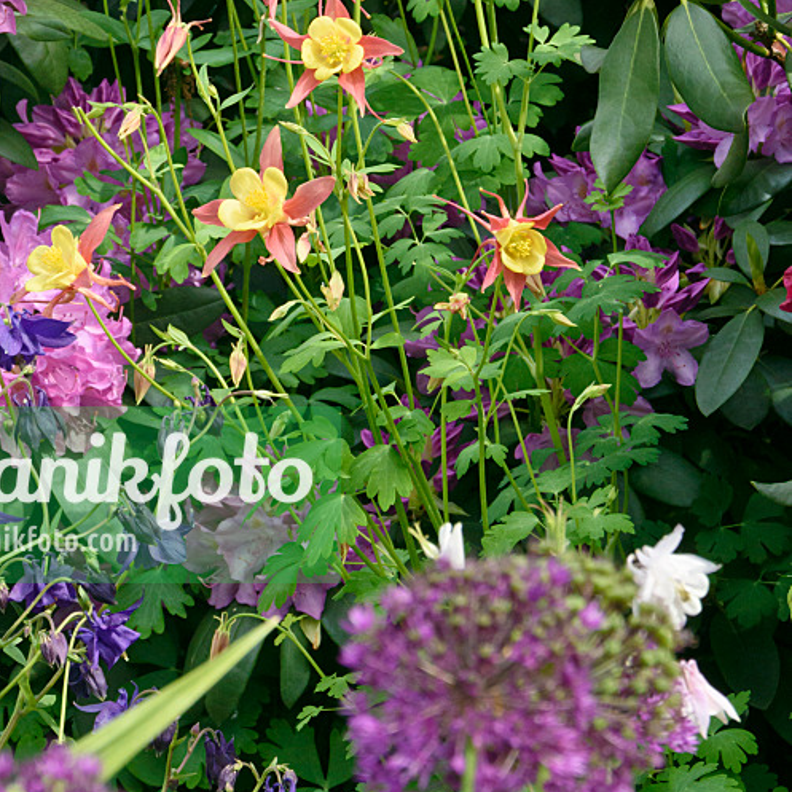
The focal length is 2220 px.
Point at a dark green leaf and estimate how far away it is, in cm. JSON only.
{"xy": [628, 96], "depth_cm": 120.7}
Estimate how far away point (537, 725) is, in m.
0.70
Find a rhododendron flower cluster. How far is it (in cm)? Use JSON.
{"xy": [3, 284], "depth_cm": 125.2}
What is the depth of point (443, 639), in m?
0.70
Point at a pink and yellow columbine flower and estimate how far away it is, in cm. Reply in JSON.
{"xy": [263, 209], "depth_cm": 107.8}
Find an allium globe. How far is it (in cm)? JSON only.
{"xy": [512, 687], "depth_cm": 70.2}
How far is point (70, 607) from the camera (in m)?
1.14
